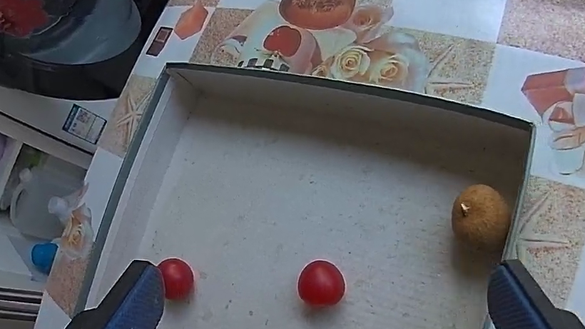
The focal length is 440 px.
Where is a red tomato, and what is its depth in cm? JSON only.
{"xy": [321, 285], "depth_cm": 18.6}
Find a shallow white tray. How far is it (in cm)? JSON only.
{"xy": [254, 176], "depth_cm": 24.1}
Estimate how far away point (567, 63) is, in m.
0.195
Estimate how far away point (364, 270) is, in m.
0.199
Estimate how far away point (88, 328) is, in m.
0.079
